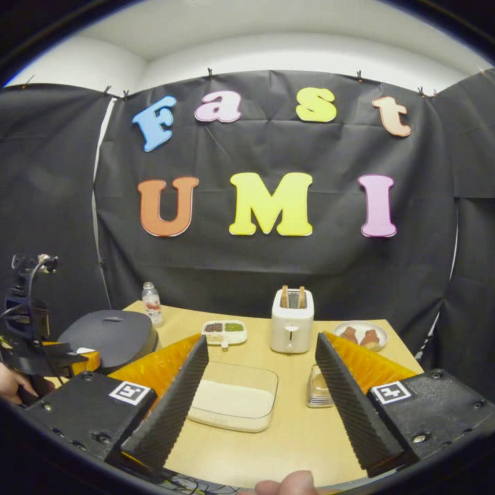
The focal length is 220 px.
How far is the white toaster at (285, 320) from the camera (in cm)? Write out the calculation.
True span ≈ 11.8 cm
Opposite edges: (271, 320), (312, 321)
Span in the image = sqrt((312 - 271)^2 + (321 - 320)^2) = 41 px
Depth = focal length * true span / span in the image = 220 * 11.8 / 41 = 63.3 cm
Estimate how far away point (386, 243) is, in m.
0.866
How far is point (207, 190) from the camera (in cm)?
95.1
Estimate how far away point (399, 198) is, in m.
0.833
